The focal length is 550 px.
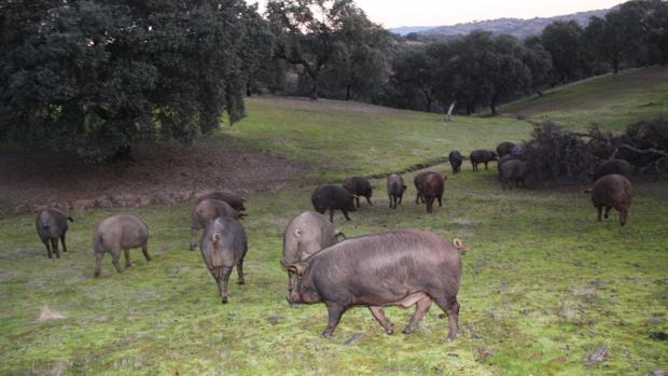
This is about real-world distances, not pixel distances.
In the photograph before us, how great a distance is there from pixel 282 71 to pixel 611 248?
168ft

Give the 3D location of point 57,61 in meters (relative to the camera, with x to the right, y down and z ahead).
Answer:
(-11.44, -5.22, 22.75)

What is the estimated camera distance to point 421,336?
8477 millimetres

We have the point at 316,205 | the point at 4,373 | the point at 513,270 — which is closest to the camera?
the point at 4,373

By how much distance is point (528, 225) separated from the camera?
719 inches

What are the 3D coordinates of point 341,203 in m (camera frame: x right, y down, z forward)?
(0.26, 0.56, 20.30)

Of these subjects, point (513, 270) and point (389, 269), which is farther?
point (513, 270)

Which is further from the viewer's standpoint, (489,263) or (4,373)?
(489,263)

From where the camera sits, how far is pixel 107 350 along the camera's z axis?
337 inches

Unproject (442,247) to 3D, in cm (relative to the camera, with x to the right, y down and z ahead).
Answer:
(159, 87, 806)

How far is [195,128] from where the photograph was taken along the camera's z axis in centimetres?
2694

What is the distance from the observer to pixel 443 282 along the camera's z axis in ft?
26.0

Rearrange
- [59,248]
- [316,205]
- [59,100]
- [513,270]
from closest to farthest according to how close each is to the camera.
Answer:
[513,270], [59,248], [316,205], [59,100]

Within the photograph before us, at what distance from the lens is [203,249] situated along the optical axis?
11.0 m

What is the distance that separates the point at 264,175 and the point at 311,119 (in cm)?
2004

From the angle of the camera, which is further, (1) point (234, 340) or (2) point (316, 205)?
(2) point (316, 205)

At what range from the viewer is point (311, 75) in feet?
213

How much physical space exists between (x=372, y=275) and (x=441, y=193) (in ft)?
46.4

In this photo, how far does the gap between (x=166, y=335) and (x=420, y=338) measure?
13.6 feet

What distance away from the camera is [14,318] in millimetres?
10398

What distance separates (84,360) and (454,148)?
118ft

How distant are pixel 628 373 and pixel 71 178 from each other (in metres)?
26.1

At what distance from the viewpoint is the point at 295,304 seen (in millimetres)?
9680
